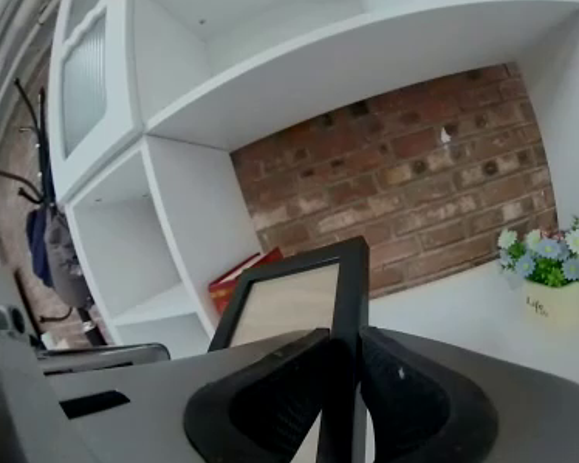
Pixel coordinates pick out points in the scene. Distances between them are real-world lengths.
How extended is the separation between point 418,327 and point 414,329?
0.01 meters

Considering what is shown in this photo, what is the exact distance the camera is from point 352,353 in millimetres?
108

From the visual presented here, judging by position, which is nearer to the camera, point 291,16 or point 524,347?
point 524,347

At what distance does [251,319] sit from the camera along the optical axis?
15.8cm

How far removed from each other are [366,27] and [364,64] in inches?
3.59

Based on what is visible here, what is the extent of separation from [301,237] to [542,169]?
0.66 m

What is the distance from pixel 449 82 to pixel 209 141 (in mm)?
548

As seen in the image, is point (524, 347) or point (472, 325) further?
point (472, 325)

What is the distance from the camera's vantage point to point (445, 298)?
42.9 cm

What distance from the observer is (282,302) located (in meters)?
0.15

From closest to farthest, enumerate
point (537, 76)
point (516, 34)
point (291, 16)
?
point (516, 34), point (537, 76), point (291, 16)

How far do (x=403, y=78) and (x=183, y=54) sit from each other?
455mm

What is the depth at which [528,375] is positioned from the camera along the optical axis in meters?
0.04

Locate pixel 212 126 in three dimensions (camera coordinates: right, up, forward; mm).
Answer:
(-131, 170, 365)

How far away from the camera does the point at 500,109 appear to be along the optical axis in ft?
1.20

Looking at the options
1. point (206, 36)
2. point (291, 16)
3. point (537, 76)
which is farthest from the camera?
point (206, 36)

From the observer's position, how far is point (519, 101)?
34.2 cm

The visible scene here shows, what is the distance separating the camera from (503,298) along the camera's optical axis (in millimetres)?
362

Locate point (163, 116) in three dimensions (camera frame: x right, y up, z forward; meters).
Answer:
(-0.178, 0.151, 0.292)

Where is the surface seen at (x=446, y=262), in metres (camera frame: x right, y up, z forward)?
(0.380, -0.082, 0.484)

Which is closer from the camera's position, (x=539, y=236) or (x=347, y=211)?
(x=539, y=236)

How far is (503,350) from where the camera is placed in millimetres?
258
